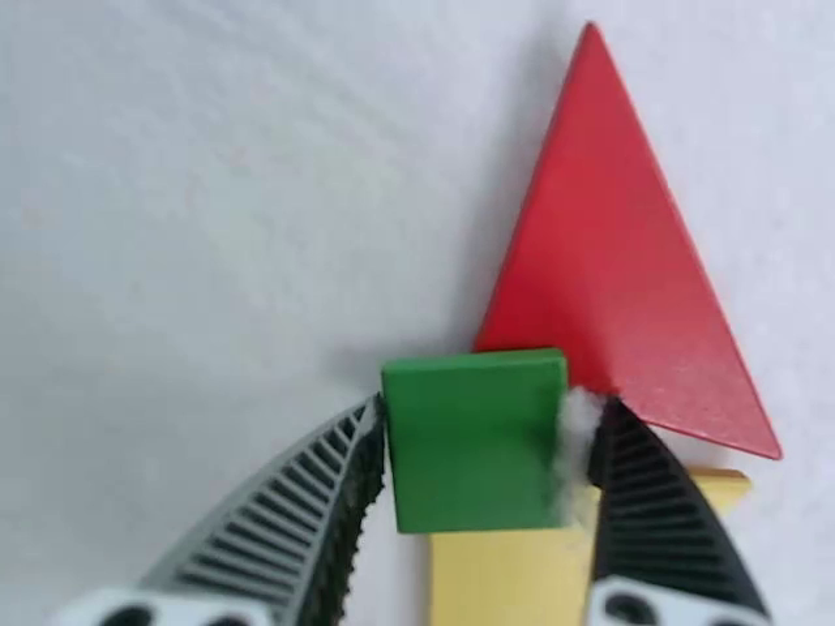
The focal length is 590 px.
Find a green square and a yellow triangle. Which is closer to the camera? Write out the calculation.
Green square: at (474, 441), depth ≈ 12.1 cm
Yellow triangle: at (502, 582), depth ≈ 14.3 cm
Depths: 12.1 < 14.3
Closer to the camera: green square
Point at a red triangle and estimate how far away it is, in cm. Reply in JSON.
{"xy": [613, 275], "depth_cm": 11.8}
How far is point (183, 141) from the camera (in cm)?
12.1
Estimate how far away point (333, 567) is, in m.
0.091
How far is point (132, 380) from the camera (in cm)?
13.5
